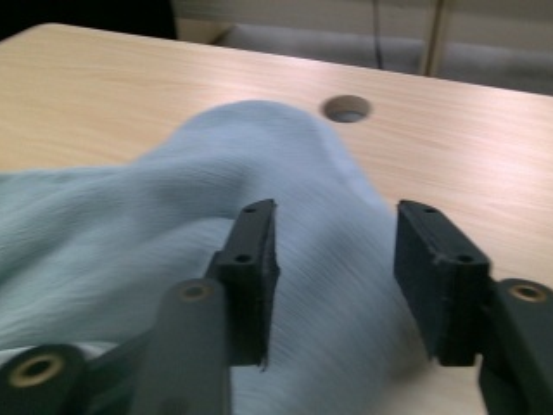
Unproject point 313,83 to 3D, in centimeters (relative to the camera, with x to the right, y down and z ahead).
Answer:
(4.1, -13.4, 40.4)

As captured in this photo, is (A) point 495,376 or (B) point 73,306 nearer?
(A) point 495,376

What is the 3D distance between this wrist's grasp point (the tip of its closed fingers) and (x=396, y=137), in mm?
242

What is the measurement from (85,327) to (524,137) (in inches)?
13.85

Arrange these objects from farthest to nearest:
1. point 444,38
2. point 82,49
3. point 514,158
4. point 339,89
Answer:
point 444,38
point 82,49
point 339,89
point 514,158

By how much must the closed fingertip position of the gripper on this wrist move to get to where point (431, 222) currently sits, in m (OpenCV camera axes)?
(0.020, -0.003, -0.024)

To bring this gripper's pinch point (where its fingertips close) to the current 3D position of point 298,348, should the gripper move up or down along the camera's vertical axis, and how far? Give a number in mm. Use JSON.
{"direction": "down", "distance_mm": 56}

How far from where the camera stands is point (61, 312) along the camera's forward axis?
207 mm

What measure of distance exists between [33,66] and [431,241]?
0.590 meters

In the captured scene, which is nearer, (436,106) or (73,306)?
(73,306)

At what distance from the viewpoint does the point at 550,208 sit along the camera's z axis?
25.2 cm

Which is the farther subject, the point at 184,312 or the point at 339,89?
the point at 339,89

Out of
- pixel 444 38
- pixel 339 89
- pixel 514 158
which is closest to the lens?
pixel 514 158

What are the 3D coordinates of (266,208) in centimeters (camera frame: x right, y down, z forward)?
(-0.2, 0.0, 10.3)

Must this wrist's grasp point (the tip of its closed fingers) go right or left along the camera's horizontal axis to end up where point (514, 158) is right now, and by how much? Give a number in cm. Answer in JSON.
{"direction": "right", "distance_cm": 17.6}

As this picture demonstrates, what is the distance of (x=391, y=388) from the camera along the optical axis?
18.9 cm

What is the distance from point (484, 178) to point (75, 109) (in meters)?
0.413

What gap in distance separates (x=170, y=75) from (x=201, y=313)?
440 mm

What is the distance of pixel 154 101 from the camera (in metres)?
0.415

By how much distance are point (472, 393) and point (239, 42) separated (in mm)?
2057

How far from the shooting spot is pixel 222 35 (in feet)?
6.849

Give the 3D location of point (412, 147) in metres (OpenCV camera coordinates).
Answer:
(0.117, -0.051, 0.315)

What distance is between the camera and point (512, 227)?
9.67 inches

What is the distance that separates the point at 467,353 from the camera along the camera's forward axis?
2.87 inches

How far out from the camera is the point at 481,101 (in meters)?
0.348

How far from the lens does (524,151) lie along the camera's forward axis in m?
0.294

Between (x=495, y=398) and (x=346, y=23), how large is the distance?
5.175 ft
